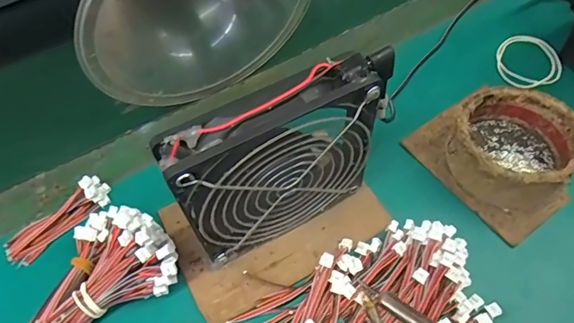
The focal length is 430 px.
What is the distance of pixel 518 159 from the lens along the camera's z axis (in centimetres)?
32.7

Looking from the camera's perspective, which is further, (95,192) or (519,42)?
(519,42)

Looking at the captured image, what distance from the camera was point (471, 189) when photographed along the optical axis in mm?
311

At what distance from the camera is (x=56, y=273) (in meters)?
0.308

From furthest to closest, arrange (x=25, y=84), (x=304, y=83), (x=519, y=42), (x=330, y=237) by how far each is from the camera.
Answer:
(x=25, y=84) → (x=519, y=42) → (x=330, y=237) → (x=304, y=83)

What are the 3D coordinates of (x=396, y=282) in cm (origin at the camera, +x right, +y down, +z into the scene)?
(6.8, 7.5, 26.8)

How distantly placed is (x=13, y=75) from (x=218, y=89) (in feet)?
0.860

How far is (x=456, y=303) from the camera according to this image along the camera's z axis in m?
0.272

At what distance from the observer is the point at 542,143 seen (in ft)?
1.093

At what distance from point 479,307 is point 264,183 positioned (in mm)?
156

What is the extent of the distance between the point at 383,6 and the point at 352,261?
0.461m

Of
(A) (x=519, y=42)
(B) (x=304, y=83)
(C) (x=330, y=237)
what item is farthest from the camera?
(A) (x=519, y=42)

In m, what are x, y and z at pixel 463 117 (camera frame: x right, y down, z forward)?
(0.124, -0.031, 0.304)

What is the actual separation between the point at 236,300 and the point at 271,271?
3.0 centimetres

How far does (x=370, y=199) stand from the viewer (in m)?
0.320

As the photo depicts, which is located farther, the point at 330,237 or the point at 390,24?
the point at 390,24

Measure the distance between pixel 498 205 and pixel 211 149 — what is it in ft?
0.710

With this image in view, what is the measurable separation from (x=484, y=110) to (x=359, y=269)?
168mm

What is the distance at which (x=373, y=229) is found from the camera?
30.2 centimetres

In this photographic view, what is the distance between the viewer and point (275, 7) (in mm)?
348

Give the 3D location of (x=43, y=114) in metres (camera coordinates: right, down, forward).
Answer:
(-0.284, -0.055, 0.505)

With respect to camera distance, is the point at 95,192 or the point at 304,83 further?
the point at 95,192

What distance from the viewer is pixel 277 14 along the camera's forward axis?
1.155 ft
